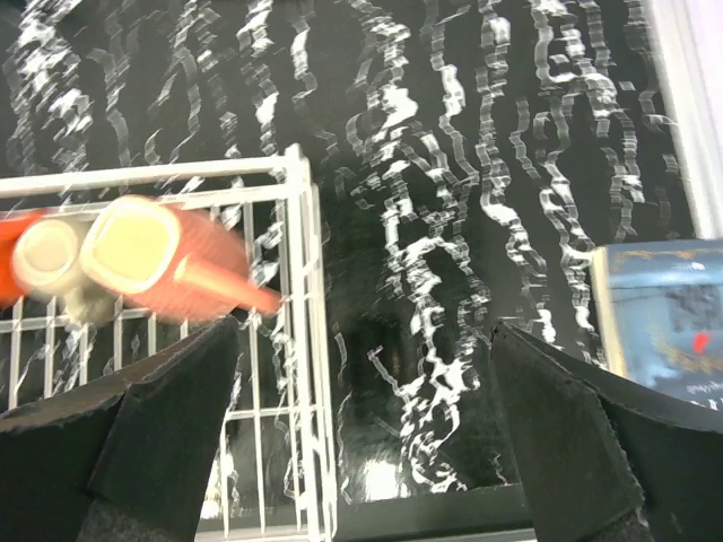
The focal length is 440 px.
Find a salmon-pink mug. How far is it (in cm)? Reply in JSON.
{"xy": [172, 260], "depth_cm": 24.3}
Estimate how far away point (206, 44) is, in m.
0.428
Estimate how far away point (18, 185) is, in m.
0.297
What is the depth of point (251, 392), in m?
0.376
